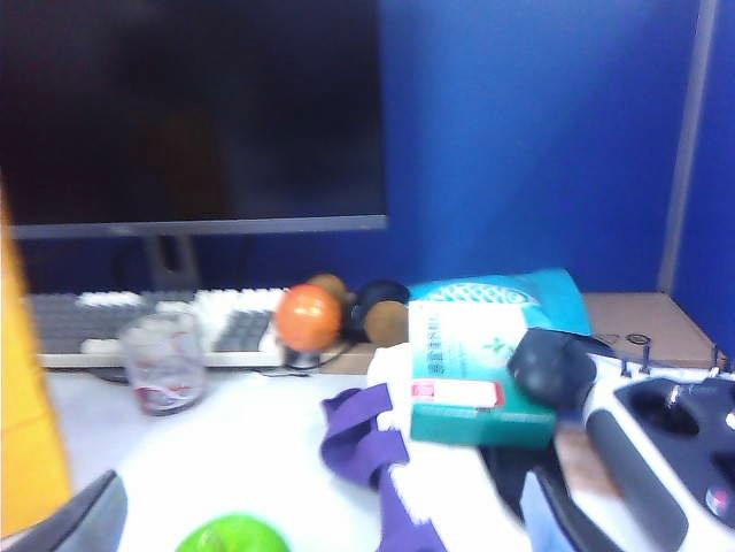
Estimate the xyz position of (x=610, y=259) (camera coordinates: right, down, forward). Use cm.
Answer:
(32.2, -2.0, 71.5)

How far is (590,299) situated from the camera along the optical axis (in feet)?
2.37

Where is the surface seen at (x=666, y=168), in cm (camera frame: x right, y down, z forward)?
(37.0, -13.4, 66.3)

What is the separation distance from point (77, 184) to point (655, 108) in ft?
2.25

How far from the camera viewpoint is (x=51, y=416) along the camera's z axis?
0.42m

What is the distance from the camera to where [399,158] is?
2.235 feet

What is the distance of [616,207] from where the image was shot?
687 mm

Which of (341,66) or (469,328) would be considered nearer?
(469,328)

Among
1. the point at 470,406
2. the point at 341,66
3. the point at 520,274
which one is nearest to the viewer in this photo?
the point at 470,406

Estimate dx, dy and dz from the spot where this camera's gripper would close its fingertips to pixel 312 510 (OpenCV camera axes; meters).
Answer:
(-0.041, 0.155, 0.332)

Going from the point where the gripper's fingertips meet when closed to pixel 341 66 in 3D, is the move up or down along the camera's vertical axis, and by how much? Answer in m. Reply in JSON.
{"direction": "up", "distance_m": 0.248}

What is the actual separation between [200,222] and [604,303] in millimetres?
532

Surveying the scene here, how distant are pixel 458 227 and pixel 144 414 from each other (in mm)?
448

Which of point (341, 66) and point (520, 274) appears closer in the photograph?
point (341, 66)

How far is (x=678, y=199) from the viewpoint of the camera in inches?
26.45

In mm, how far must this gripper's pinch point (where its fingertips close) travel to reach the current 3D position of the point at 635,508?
330

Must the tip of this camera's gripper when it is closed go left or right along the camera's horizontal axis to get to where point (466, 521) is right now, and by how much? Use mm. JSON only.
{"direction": "right", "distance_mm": 72}

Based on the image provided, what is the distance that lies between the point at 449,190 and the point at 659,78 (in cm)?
27.8

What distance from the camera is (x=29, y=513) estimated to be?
0.42 meters

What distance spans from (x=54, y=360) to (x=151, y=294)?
0.14 meters

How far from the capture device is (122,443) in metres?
0.52

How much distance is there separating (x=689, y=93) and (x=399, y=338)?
18.04 inches

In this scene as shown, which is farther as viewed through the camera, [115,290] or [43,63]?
[115,290]

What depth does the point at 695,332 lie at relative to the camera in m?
0.62

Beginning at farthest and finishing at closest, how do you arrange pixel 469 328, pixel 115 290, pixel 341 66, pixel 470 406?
pixel 115 290 > pixel 341 66 > pixel 469 328 > pixel 470 406

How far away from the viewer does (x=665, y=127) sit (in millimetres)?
645

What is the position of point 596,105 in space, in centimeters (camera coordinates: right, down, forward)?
(27.2, -20.6, 64.1)
